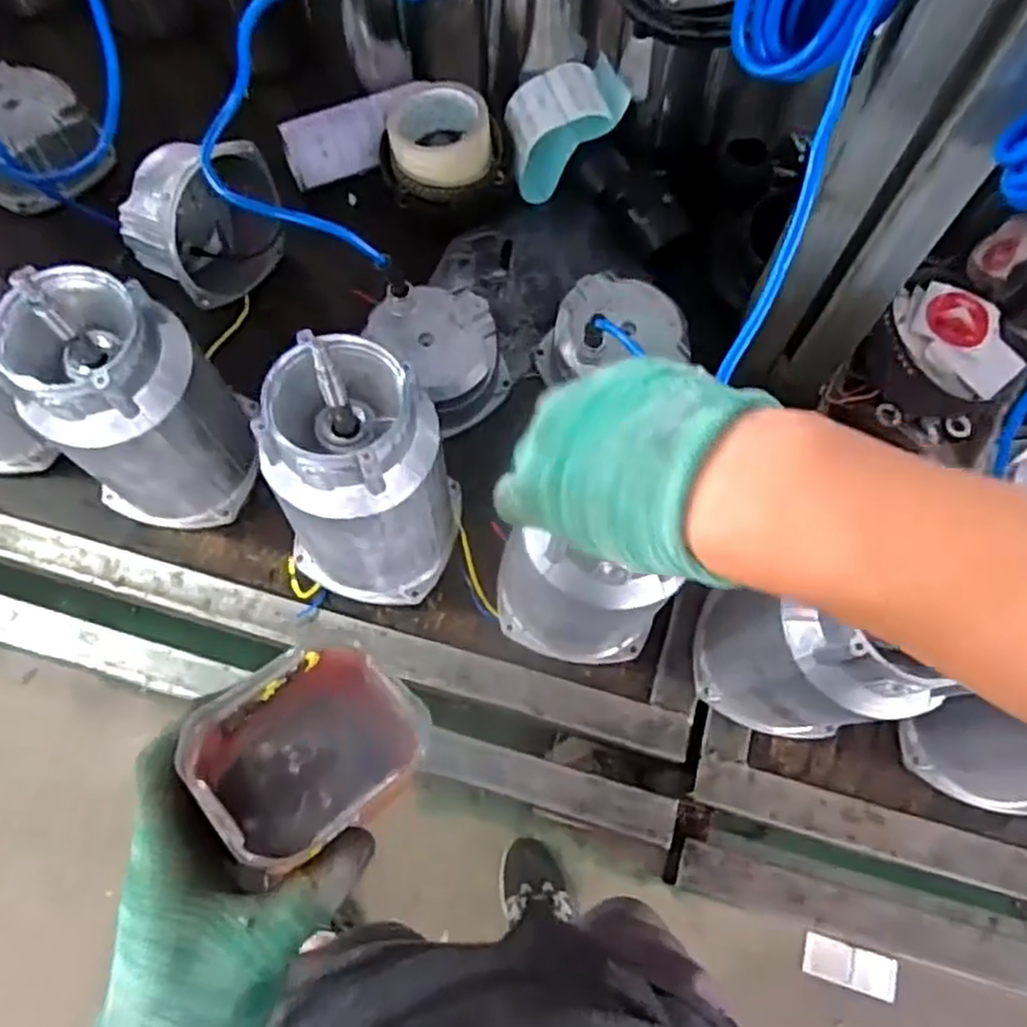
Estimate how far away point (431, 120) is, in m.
0.673
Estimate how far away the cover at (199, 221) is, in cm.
69.7
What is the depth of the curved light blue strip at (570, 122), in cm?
73.2
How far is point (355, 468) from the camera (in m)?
0.489
